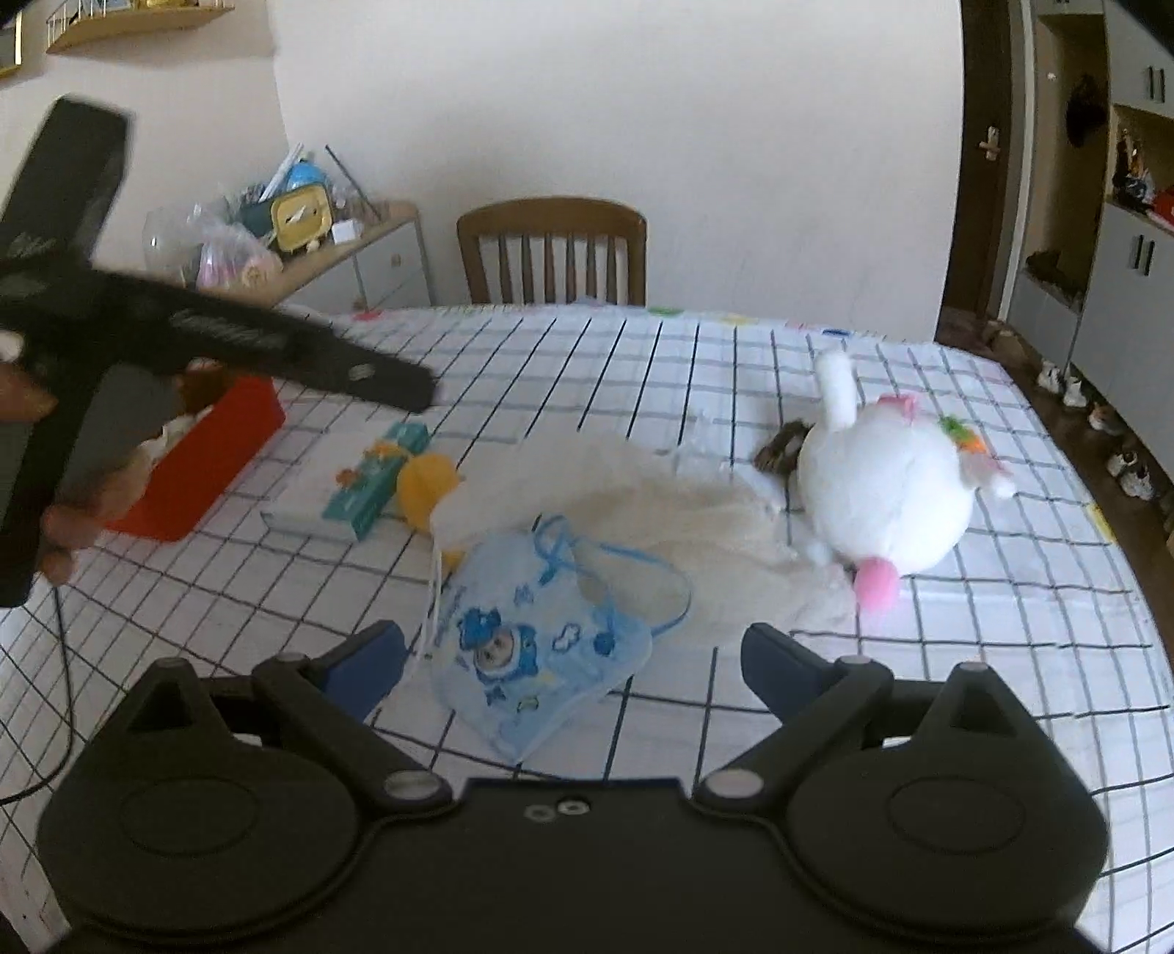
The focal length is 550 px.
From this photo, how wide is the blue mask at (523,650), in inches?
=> I'd estimate 4.3 inches.
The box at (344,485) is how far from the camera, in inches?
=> Close to 13.8 inches.
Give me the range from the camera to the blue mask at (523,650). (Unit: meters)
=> I'd say 0.252 meters.
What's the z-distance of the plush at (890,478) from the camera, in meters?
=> About 0.242 meters.
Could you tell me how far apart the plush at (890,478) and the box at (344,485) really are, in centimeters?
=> Around 33.3 centimeters.
